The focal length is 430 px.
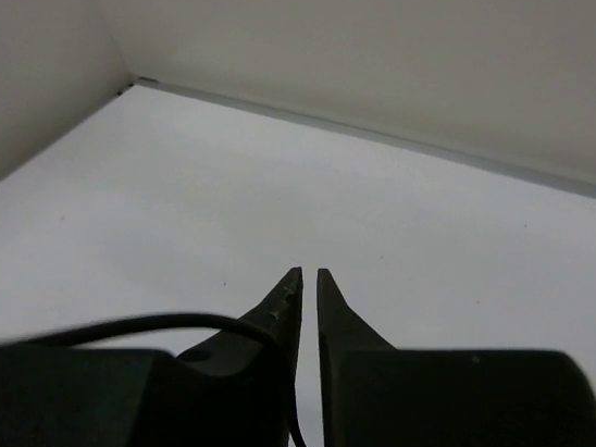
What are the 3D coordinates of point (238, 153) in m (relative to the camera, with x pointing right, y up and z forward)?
(-0.081, 0.096, 0.598)

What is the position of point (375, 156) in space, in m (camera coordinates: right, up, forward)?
(0.101, 0.088, 0.551)

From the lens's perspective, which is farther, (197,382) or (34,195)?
(34,195)

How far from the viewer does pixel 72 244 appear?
53.0 centimetres

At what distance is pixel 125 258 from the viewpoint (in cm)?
50.0

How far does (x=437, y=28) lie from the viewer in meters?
0.451

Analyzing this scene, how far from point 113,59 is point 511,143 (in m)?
0.685

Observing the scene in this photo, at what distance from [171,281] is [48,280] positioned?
0.149m

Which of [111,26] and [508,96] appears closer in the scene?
[508,96]

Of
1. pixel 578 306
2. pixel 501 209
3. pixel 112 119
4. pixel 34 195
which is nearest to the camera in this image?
pixel 578 306

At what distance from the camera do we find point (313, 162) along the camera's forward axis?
561 mm

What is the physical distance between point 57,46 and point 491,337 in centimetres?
75.1

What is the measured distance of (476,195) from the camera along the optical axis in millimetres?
480

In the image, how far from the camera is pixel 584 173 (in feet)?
1.574

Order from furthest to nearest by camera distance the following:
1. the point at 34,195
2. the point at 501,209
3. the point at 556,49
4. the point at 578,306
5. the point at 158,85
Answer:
1. the point at 158,85
2. the point at 34,195
3. the point at 501,209
4. the point at 556,49
5. the point at 578,306

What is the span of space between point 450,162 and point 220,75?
394 millimetres

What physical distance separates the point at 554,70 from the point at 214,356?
0.472m

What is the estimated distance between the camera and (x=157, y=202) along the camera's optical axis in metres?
0.555

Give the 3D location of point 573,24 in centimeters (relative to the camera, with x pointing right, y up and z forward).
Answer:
(25.6, 18.5, 37.8)

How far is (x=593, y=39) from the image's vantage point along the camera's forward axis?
1.240 ft

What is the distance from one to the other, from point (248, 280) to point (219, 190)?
5.92 inches

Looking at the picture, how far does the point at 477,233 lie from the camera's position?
444 millimetres

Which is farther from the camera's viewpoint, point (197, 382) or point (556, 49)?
point (556, 49)
